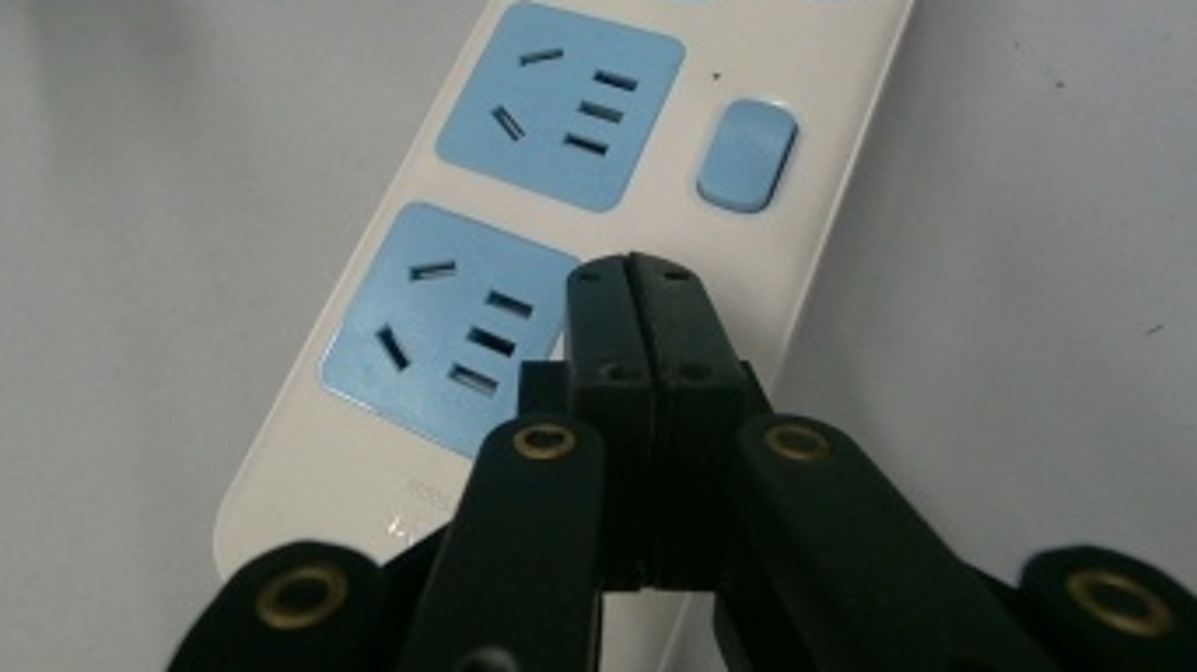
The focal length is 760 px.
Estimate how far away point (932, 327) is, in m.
0.132
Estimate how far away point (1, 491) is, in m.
0.158
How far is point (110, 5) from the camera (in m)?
0.204
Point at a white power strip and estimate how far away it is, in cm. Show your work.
Location: (649, 113)
Edges: (424, 121), (797, 320)
Size in the image = √((797 - 424)² + (320 - 121)²) = 423 px
True size ≈ 7.0 cm
Distance from the camera = focal length × true size / size in the image = 760 × 7.0 / 423 = 12.6 cm
